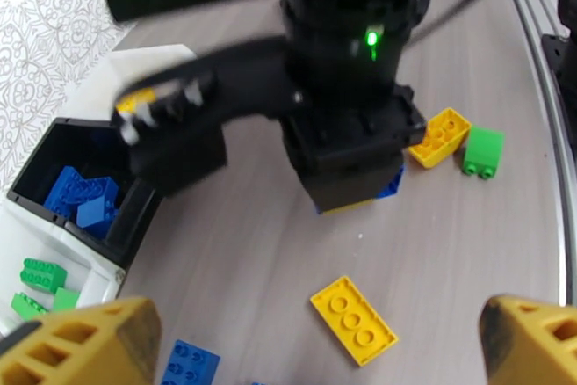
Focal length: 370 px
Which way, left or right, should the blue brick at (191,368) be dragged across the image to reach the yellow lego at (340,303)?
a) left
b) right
b

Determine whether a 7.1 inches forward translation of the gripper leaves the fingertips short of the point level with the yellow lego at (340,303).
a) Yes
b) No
b

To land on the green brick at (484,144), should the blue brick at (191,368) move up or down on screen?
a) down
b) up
b

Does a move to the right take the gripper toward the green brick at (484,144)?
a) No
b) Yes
b

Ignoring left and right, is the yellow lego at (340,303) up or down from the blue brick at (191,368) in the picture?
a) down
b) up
b

